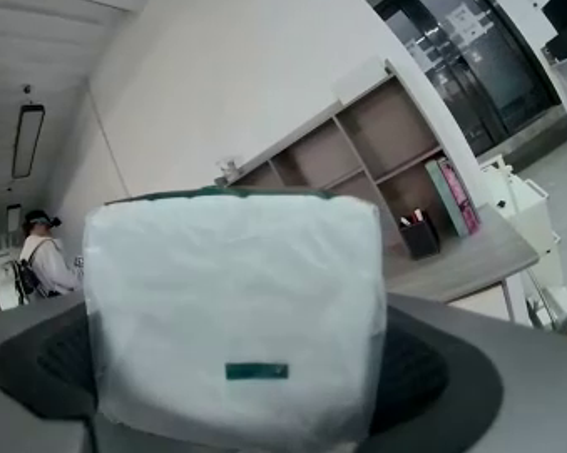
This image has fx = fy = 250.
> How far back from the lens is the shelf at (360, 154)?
From where the picture was taken, the shelf at (360, 154) is about 87 cm away.
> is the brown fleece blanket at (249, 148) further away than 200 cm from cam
The camera can't see the brown fleece blanket from here.
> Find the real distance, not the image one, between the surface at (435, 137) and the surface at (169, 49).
In the real scene, the surface at (435, 137) and the surface at (169, 49) are separated by 147 cm, point to point.
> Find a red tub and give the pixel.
This photo doesn't show any red tub.
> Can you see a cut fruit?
No
